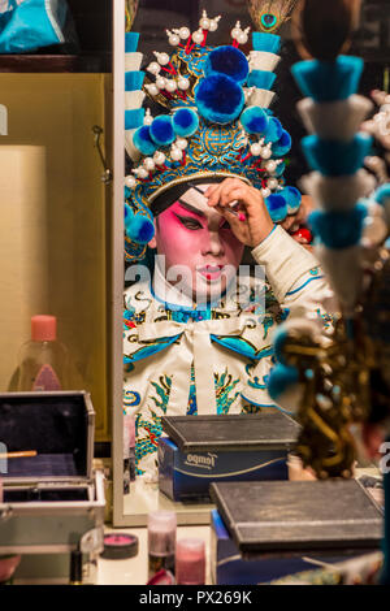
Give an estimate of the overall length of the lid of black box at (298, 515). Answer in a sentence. Measured end to end, the lid of black box at (298, 515) is approximately 0.21 metres.
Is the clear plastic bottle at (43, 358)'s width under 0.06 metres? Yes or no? no
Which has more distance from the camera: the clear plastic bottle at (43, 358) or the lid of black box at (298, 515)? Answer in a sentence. Seen from the camera, of the lid of black box at (298, 515) and the clear plastic bottle at (43, 358) the further one is the clear plastic bottle.
